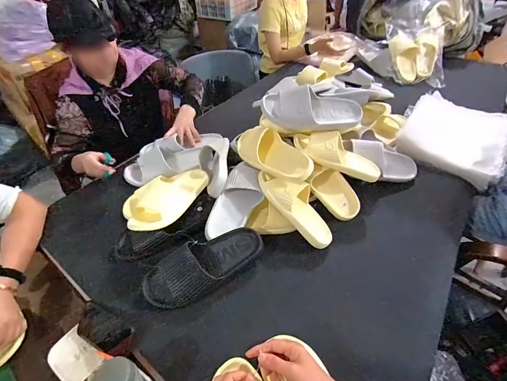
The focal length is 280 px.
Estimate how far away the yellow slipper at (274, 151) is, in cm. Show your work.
Edges: (240, 134), (307, 178)
Physical size across the view ≈ 22.0 cm
Size in pixels = √((307 - 240)² + (178 - 134)²) = 80 px
Depth = focal length · physical size / size in pixels = 280 · 22.0 / 80 = 77.0 cm
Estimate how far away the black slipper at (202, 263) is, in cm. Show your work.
Edges: (147, 301), (254, 230)
Physical size across the view ≈ 30.0 cm
Size in pixels = √((254 - 147)² + (301 - 230)²) = 128 px
Depth = focal length · physical size / size in pixels = 280 · 30.0 / 128 = 65.6 cm
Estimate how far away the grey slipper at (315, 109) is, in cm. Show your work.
Edges: (260, 109), (362, 109)
Physical size across the view ≈ 26.9 cm
Size in pixels = 362 - 260 = 102 px
Depth = focal length · physical size / size in pixels = 280 · 26.9 / 102 = 73.8 cm
